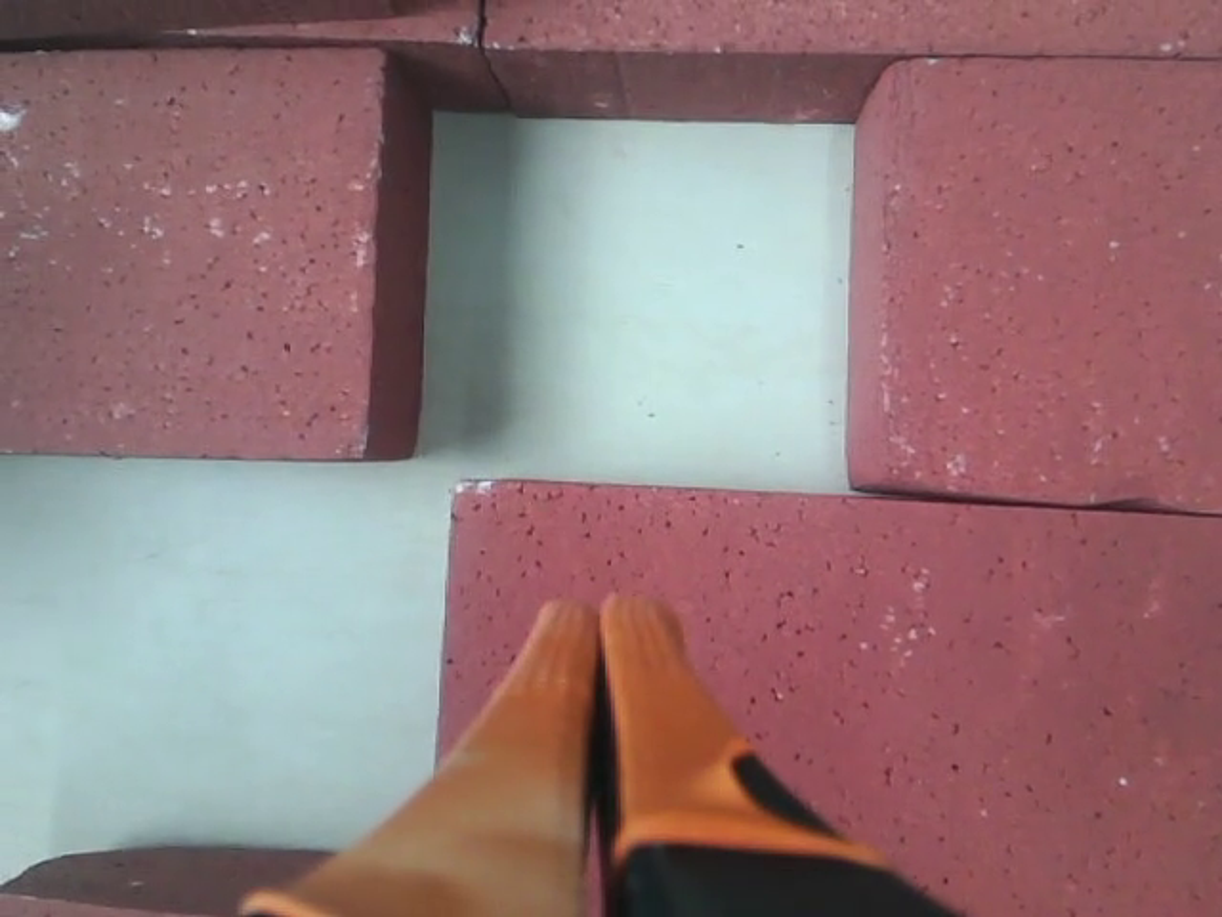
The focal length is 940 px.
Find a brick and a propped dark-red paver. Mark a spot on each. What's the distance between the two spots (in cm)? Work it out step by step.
Brick: at (205, 201), depth ≈ 27.1 cm
Propped dark-red paver: at (982, 682), depth ≈ 24.2 cm
Offset in the image plane ≈ 24.7 cm
Depth offset = 27.1 - 24.2 = 2.9 cm
Distance = √(offset in the image plane² + depth offset²) = √(24.7² + 2.9²) = 24.9 cm
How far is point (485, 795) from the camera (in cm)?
7.3
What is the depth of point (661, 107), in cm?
30.0
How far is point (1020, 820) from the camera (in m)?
0.239
